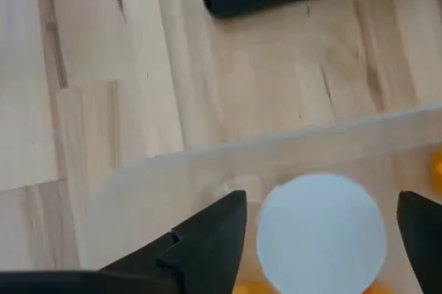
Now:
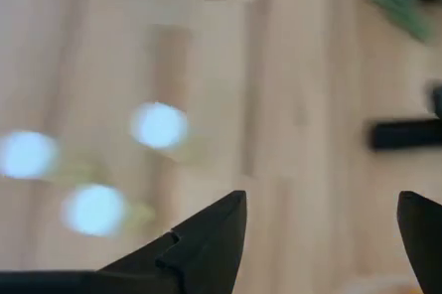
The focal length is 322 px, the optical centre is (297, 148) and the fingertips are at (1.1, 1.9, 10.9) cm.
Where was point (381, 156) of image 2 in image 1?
[234, 25]
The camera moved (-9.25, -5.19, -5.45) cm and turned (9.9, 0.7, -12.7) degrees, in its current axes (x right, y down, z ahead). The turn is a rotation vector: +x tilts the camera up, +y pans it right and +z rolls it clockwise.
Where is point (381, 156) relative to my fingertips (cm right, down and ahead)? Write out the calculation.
In image 1: (234, 25)
Lens distortion: small
Corrected for the turn = (234, 25) rotated by (-9.9, -0.7, 12.7) degrees = (255, 74)
Shift in x = 255 - 381 = -126 px
Pixels from centre = 255 - 297 = -42 px
Depth = (focal length * move right - pixels from centre * move ahead) / shift = (322 * (-9.25) - (-42) * (-5.45)) / (-126) = (-2978.5 - 228.9) / (-126) = -3207.4 / (-126) = 25.5 cm
Right of the camera = (x - centre x) * depth / focal length = (381 - 297) * 25.5 / 322 = 6.7 cm
Down from the camera = (y - centre y) * depth / focal length = (156 - 148) * 25.5 / 322 = 0.6 cm
From the fingertips = (right, down, depth) - fingertips = (6.7, 0.6, 25.5) - (1.1, 1.9, 10.9) = (5.6, -1.3, 14.6) cm
Would closing now pinch that exact spot? no
